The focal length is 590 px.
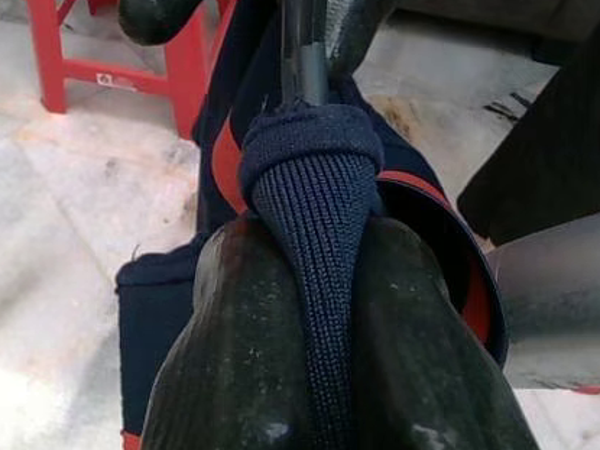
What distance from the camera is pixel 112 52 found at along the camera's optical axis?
122.5 centimetres

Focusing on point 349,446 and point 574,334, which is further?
point 574,334

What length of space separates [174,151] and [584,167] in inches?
27.43

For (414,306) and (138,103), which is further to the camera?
(138,103)

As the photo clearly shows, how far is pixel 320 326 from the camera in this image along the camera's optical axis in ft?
0.222

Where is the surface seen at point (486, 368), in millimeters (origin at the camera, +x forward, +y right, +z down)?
(63, 19, 15)

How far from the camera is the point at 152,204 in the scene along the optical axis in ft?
3.422

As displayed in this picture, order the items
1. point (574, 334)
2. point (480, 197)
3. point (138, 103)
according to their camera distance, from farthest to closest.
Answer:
point (138, 103)
point (480, 197)
point (574, 334)

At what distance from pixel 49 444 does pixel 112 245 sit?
32.7 cm

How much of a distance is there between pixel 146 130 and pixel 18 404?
21.26 inches

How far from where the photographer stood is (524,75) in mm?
1314

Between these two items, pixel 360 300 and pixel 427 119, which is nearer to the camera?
pixel 360 300

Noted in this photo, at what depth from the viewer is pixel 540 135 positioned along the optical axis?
0.783m

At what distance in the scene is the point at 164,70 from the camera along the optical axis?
3.979ft

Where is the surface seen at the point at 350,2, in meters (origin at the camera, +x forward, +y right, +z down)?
(0.116, 0.010, -0.044)

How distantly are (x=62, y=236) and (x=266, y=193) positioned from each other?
3.265 ft

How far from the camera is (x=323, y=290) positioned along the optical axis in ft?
0.227

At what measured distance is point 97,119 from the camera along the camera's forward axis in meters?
1.125

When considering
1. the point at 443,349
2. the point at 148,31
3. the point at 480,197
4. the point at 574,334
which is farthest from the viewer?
the point at 480,197

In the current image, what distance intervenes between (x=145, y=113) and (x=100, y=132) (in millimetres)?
96

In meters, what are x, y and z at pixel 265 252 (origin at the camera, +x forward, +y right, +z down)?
(0.073, -0.004, 0.003)

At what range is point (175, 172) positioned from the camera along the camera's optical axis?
1.085 metres

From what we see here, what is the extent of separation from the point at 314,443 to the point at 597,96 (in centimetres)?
75.2
